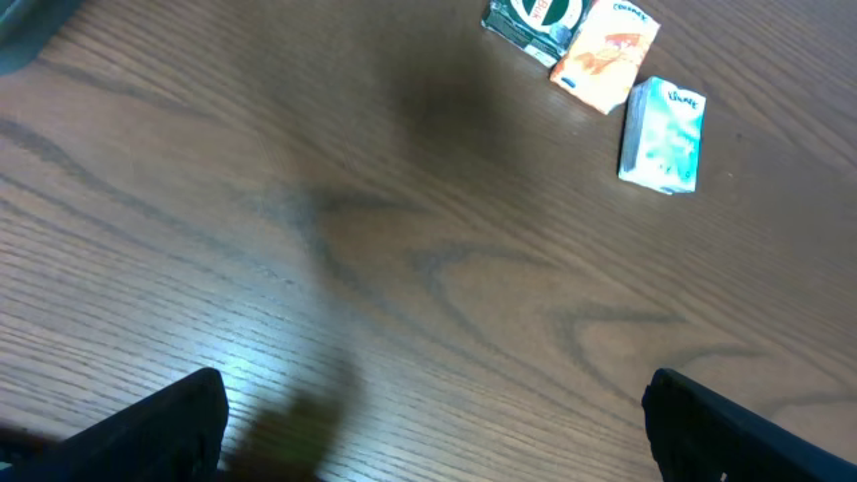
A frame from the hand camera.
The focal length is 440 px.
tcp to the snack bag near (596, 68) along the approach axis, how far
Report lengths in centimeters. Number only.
24.8

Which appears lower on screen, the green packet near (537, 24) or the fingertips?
the fingertips

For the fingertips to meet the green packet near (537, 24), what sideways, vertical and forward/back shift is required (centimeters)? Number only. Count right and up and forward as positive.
[7.2, 7.6, 25.6]

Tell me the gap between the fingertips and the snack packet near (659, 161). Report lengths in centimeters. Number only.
28.1

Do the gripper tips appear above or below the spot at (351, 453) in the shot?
above

